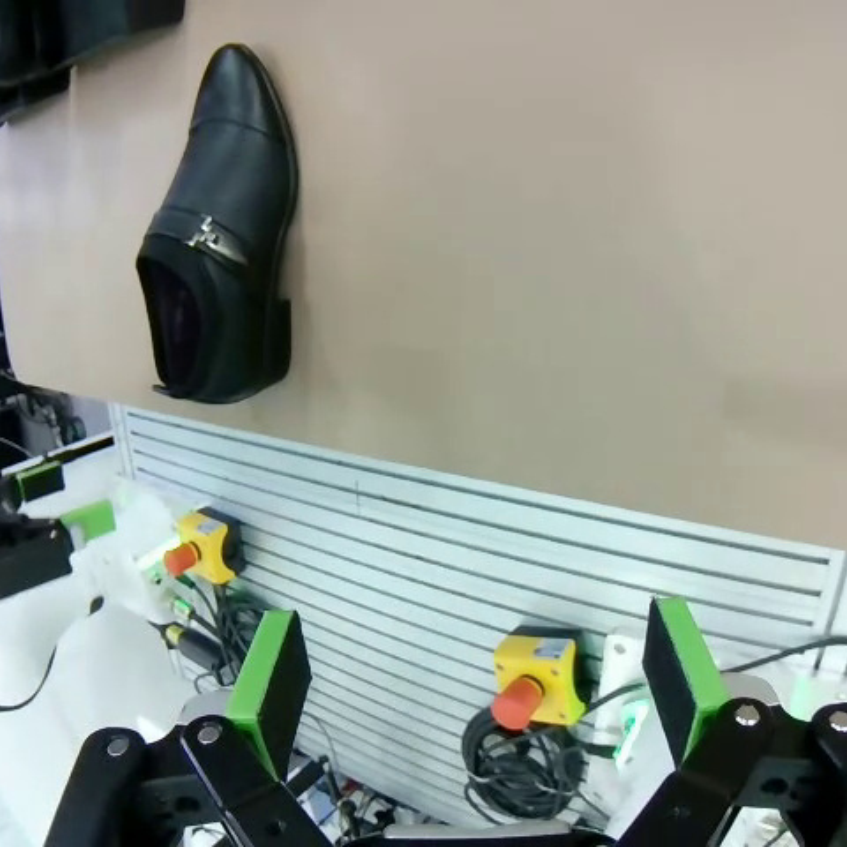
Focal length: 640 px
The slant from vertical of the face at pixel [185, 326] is 83 deg.
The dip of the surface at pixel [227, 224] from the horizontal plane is 61 deg.
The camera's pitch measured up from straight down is 38 deg.
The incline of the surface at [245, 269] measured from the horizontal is 81 deg.
